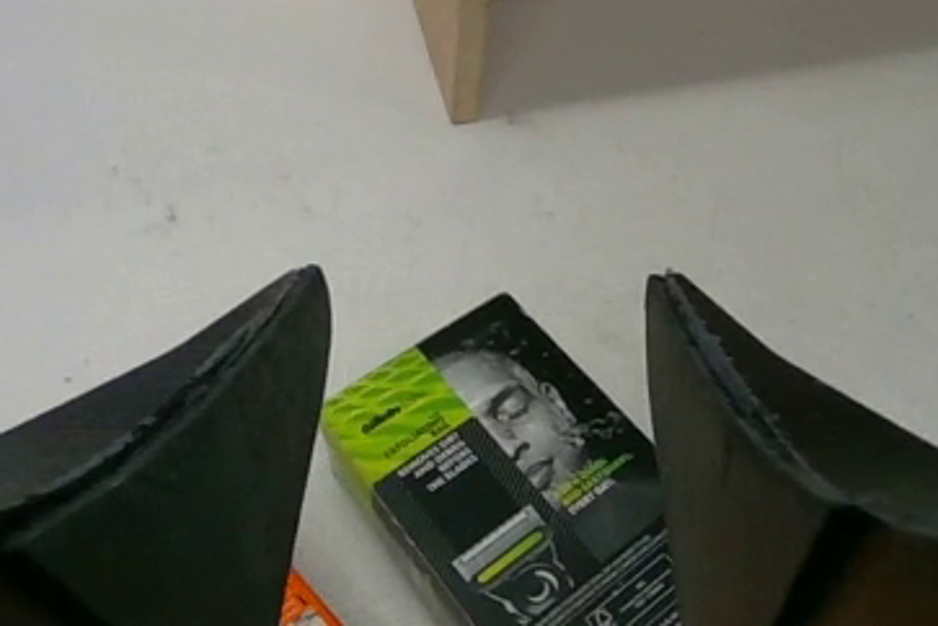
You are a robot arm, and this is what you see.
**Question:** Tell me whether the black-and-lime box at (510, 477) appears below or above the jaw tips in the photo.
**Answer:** Below.

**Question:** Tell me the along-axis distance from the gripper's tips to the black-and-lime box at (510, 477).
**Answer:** 7.3 cm.

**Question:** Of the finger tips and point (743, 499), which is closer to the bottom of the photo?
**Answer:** Point (743, 499).

